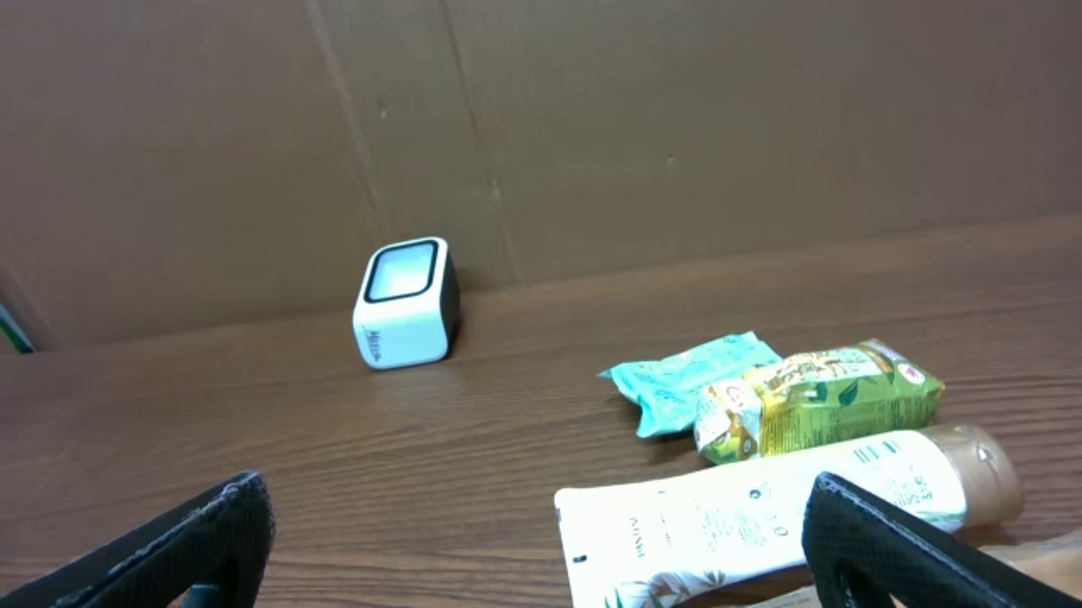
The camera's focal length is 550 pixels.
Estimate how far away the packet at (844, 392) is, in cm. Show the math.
Physical span: about 13.4 cm
Endpoints: (697, 421), (931, 376)
Span in the image = sqrt((931 - 697)^2 + (421 - 376)^2) = 238 px
Depth = focal length * physical span / span in the image = 550 * 13.4 / 238 = 31.0 cm
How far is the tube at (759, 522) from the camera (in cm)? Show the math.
Physical span: about 20.9 cm
Endpoints: (566, 556), (1017, 477)
Span in the image = sqrt((1017 - 566)^2 + (556 - 477)^2) = 458 px
Depth = focal length * physical span / span in the image = 550 * 20.9 / 458 = 25.1 cm
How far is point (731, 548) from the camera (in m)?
0.25
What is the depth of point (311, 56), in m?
0.59
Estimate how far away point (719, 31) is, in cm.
51.0
